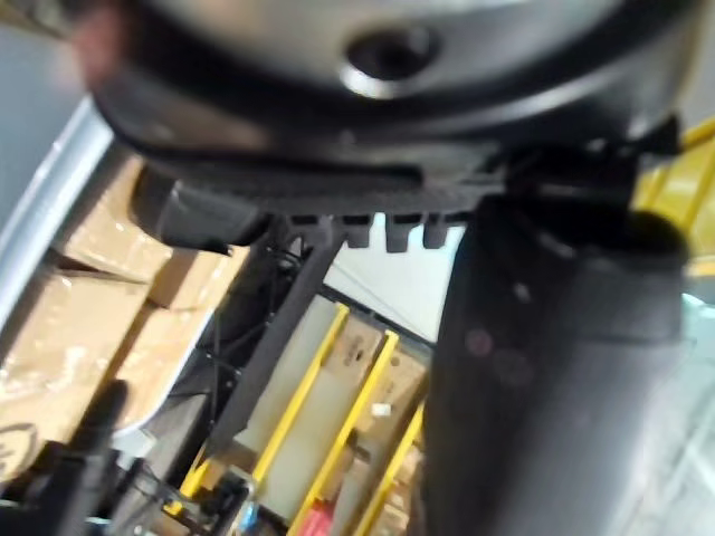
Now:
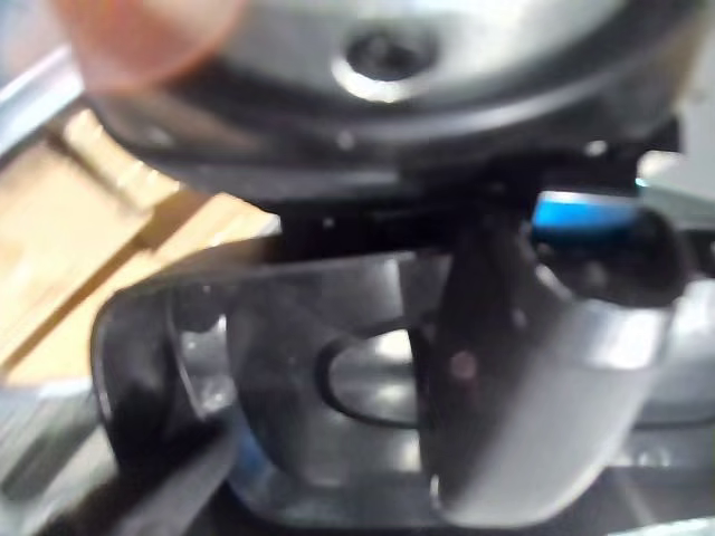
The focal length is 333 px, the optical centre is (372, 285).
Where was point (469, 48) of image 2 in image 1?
moved
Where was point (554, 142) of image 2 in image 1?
on the gripper
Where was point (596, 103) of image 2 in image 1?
on the gripper
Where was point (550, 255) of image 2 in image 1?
on the gripper
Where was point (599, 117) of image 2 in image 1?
on the gripper
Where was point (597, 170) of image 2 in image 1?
on the gripper
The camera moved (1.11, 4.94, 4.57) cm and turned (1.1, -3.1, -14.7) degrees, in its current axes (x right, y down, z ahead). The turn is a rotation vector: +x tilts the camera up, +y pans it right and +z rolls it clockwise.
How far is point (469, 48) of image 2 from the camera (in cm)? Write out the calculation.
Same point in image 1: it moved, so can't triangulate
Estimated depth ≈ 4.0 cm
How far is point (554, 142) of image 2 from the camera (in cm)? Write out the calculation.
Same point in image 1: it moves with the camera, so can't triangulate
Estimated depth ≈ 4.7 cm
